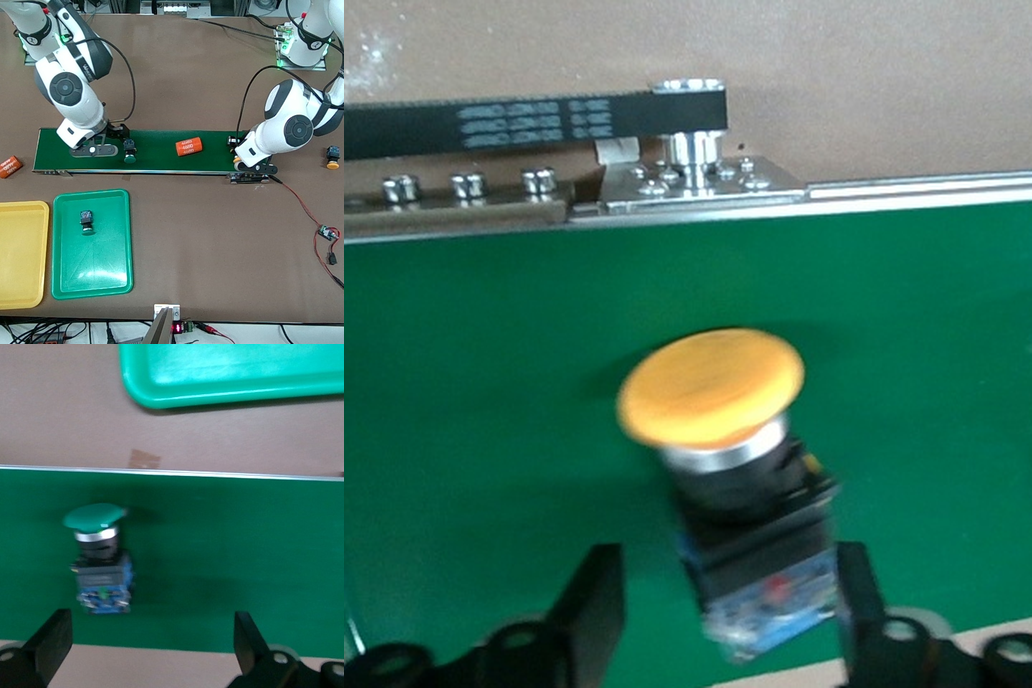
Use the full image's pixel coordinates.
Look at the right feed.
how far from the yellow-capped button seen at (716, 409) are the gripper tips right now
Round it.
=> 5 cm
